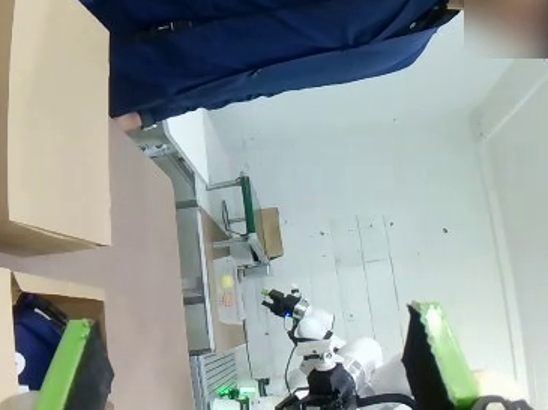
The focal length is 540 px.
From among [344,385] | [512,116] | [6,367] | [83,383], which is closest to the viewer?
[83,383]

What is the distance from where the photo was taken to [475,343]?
3614 mm

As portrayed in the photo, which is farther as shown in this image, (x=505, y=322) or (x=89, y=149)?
(x=505, y=322)

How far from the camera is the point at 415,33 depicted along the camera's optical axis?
763 millimetres

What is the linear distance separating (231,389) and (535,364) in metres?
2.112

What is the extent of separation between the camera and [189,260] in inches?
82.92

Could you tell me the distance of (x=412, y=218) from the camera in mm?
3813

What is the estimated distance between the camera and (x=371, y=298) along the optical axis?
3.724 metres

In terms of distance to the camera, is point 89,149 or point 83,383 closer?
point 83,383

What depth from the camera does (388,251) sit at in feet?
12.396

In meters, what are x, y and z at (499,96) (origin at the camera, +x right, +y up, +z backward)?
(1.558, 0.726, -3.491)

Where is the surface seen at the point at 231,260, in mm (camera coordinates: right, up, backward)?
(-191, -256, -2488)

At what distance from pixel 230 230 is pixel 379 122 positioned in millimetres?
1754

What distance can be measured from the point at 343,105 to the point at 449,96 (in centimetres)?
76.7

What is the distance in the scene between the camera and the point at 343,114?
12.011 feet

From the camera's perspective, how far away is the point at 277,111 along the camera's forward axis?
139.06 inches

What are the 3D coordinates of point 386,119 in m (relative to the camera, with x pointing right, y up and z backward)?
(0.806, 0.604, -3.800)

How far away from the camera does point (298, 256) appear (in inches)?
149.02

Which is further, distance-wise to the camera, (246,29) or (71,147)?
(246,29)

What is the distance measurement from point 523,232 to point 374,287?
109.0cm

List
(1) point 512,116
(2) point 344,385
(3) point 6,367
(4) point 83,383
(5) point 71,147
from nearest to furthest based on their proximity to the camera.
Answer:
1. (4) point 83,383
2. (3) point 6,367
3. (5) point 71,147
4. (2) point 344,385
5. (1) point 512,116

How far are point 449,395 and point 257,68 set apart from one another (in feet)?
2.320

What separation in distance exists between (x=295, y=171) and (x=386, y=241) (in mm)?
815
